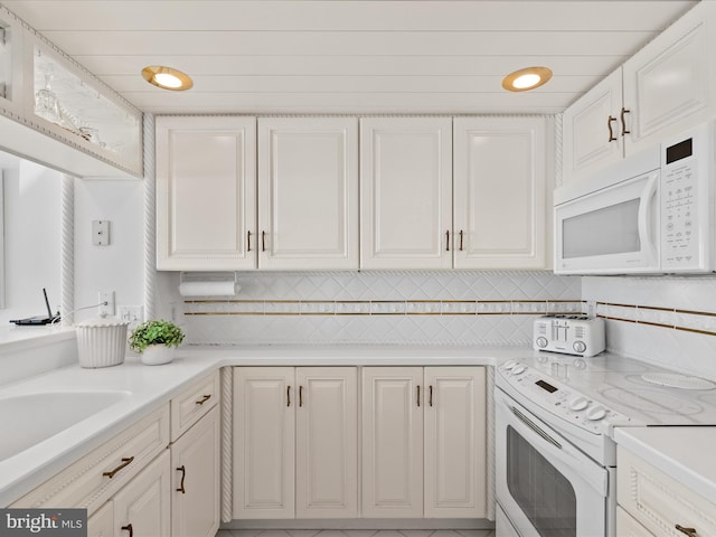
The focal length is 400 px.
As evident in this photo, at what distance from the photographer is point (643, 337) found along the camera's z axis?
1.86 m

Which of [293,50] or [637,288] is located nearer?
[293,50]

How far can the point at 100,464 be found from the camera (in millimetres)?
1039

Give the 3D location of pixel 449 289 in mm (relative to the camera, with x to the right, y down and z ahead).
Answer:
(552, 125, 2414)

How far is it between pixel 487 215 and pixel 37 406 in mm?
2072

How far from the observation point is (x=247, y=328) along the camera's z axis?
2.42 metres

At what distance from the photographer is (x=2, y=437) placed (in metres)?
1.29

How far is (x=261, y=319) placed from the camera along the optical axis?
242cm

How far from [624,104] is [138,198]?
230 cm

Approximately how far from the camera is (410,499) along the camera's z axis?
6.42 ft

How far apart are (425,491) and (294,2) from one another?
2.12m

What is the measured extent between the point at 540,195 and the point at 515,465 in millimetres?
1322

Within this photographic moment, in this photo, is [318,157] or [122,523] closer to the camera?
[122,523]

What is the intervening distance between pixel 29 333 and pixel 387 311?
1738 mm

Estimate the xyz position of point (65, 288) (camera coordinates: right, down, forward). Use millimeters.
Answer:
(-1499, 100, 2045)

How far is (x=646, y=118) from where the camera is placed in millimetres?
1458

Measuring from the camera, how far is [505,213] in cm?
210

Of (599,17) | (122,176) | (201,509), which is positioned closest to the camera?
(599,17)

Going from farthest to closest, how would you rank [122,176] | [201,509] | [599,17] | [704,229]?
[122,176], [201,509], [599,17], [704,229]

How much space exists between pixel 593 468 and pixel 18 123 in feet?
6.75

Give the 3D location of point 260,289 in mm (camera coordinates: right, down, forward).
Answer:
(-595, 126, 2424)

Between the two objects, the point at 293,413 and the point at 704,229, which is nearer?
the point at 704,229

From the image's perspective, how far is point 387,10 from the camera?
1.29 m
